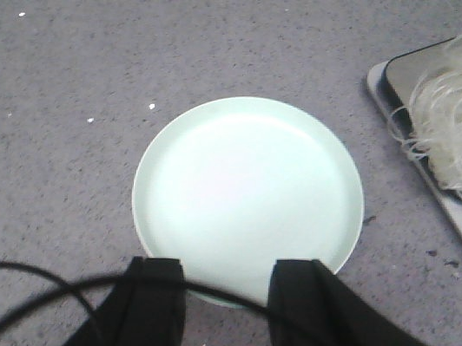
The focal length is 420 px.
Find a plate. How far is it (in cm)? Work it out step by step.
Position in the image: (247, 184)
Opposite edges: (142, 160), (359, 231)
Apparent size = √((359 − 142)² + (231 − 160)²) = 228 px
Actual size ≈ 18.3 cm
Depth = focal length × actual size / apparent size = 420 × 18.3 / 228 = 33.7 cm
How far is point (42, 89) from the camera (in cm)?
40.7
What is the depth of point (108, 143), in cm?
38.3
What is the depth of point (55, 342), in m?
0.317
